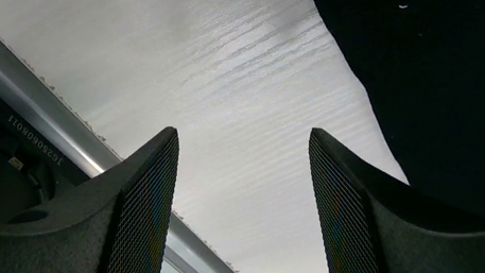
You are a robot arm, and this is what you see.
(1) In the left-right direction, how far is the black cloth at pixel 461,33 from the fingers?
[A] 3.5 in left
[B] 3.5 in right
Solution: B
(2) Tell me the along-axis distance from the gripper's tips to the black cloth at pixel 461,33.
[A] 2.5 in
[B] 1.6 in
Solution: B
